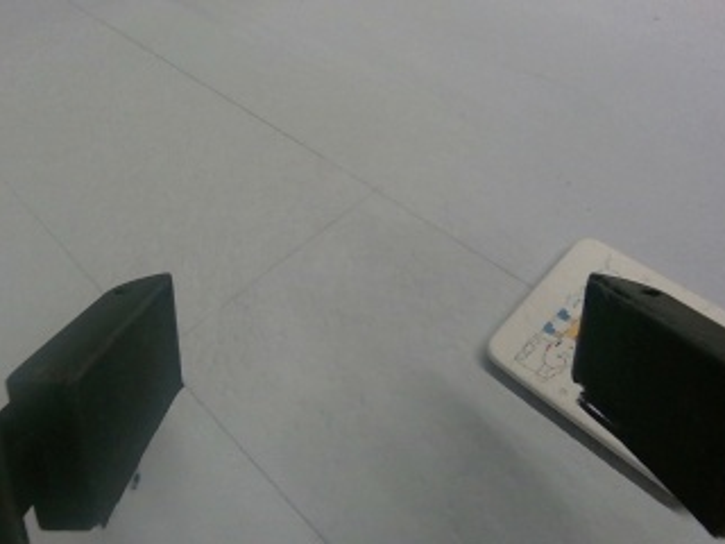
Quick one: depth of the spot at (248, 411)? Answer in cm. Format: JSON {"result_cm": 12.6}
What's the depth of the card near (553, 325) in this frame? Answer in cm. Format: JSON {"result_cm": 14.0}
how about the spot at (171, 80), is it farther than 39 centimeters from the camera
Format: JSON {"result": false}
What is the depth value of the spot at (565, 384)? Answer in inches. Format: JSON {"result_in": 5.1}
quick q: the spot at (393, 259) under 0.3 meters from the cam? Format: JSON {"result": true}
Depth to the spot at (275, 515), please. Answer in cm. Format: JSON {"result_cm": 11.1}
